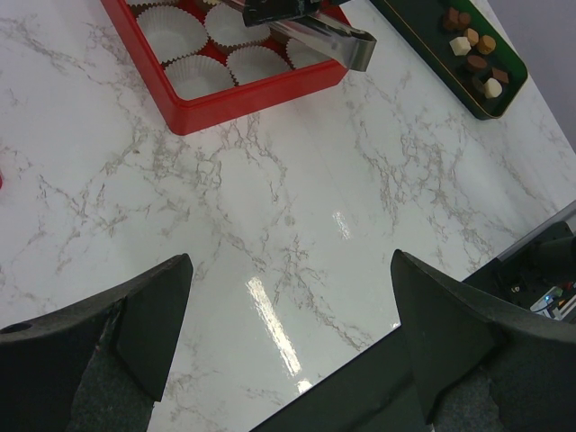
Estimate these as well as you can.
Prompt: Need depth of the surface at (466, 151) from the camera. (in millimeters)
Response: 543mm

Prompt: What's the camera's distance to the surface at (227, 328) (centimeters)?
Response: 34.7cm

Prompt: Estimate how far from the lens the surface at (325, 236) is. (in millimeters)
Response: 414mm

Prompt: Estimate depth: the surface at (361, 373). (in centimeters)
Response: 38.3cm

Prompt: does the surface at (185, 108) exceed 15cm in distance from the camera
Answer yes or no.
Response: Yes

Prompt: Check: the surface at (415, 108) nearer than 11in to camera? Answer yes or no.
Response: No

